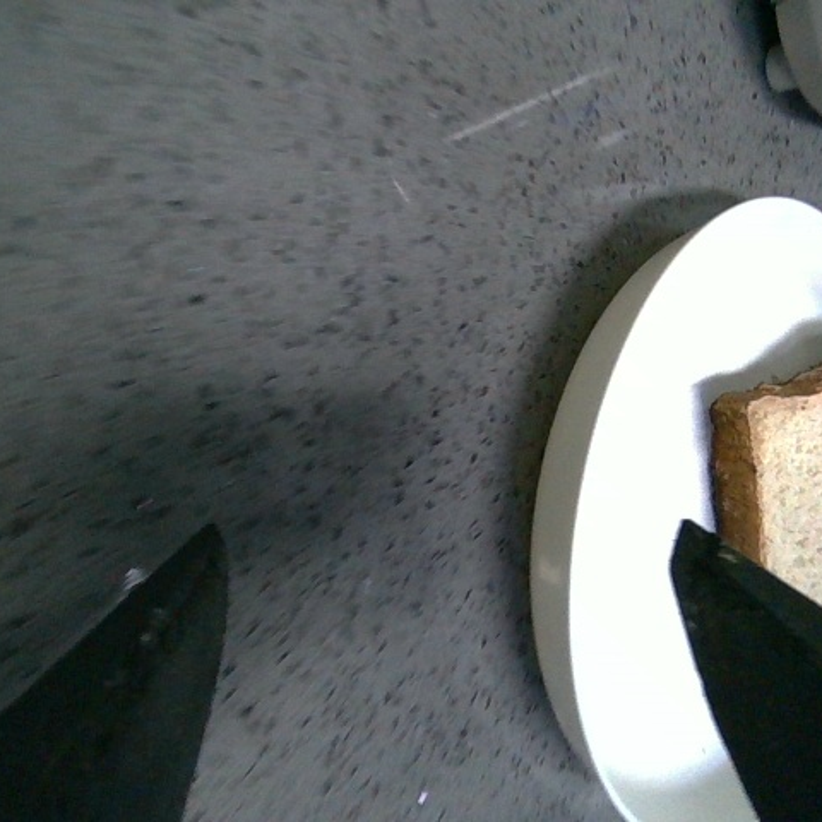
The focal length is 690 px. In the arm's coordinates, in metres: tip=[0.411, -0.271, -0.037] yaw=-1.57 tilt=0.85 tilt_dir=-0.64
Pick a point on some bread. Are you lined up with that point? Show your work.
Bread: pixel (817, 452)
Where the gripper would land if lowered vertically: (321, 533)
Offset right in the picture ≈ 0.153 m
Offset up in the picture ≈ 0.023 m
Picture right, in the arm's axes = (cos(yaw), sin(yaw)) = (cos(-1.57), sin(-1.57)) = (0.001, -1.000)
Picture up, in the arm's axes = (-sin(yaw), cos(yaw)) = (1.000, 0.001)
Move = offset right · picture right + offset up · picture up = 0.153 · (0.001, -1.000) + 0.023 · (1.000, 0.001) = (0.023, -0.153) m
Goal = tip + move = (0.411, -0.271) + (0.023, -0.153) = (0.434, -0.424) m
Length of the move = √(0.023² + (-0.153)²) = 0.155 m
Lined up (within 0.02 m)? 0.155 ≥ 0.02, so no
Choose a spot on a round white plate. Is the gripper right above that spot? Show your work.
Round white plate: pixel (764, 291)
Where the gripper would land if lowered vertically: (321, 533)
Offset right in the picture ≈ 0.153 m
Offset up in the picture ≈ 0.075 m
Picture right, in the arm's axes = (cos(yaw), sin(yaw)) = (cos(-1.57), sin(-1.57)) = (0.001, -1.000)
Picture up, in the arm's axes = (-sin(yaw), cos(yaw)) = (1.000, 0.001)
Move = offset right · picture right + offset up · picture up = 0.153 · (0.001, -1.000) + 0.075 · (1.000, 0.001) = (0.075, -0.153) m
Goal = tip + move = (0.411, -0.271) + (0.075, -0.153) = (0.486, -0.424) m
Length of the move = √(0.075² + (-0.153)²) = 0.170 m
Lined up (within 0.02 m)? 0.170 ≥ 0.02, so no
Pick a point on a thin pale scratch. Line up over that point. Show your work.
Thin pale scratch: pixel (499, 119)
Where the gripper would land if lowered vertically: (321, 533)
Offset right in the picture ≈ 0.035 m
Offset up in the picture ≈ 0.092 m
Picture right, in the arm's axes = (cos(yaw), sin(yaw)) = (cos(-1.57), sin(-1.57)) = (0.001, -1.000)
Picture up, in the arm's axes = (-sin(yaw), cos(yaw)) = (1.000, 0.001)
Move = offset right · picture right + offset up · picture up = 0.035 · (0.001, -1.000) + 0.092 · (1.000, 0.001) = (0.092, -0.035) m
Goal = tip + move = (0.411, -0.271) + (0.092, -0.035) = (0.503, -0.306) m
Length of the move = √(0.092² + (-0.035)²) = 0.098 m
Lined up before the move (within 0.02 m)? 0.098 ≥ 0.02, so no
